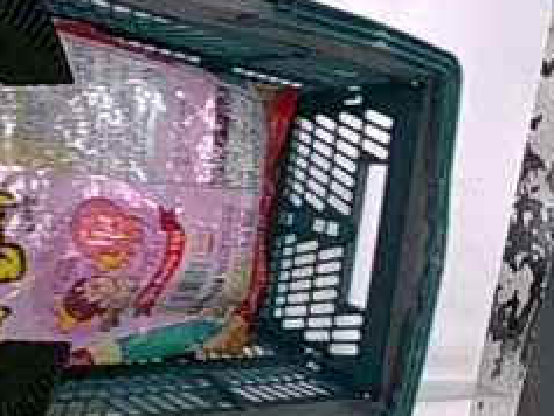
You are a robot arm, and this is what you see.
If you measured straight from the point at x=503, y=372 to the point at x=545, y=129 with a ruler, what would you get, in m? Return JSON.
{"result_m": 0.887}
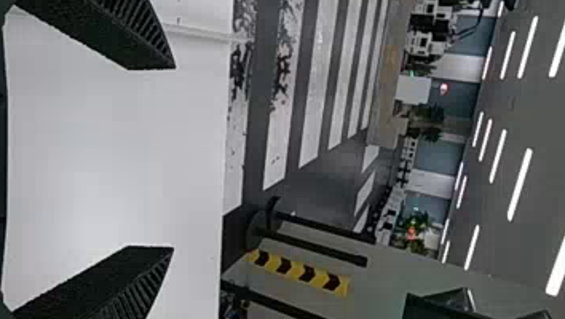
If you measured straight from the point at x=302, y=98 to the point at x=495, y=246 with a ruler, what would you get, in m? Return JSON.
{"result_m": 5.280}
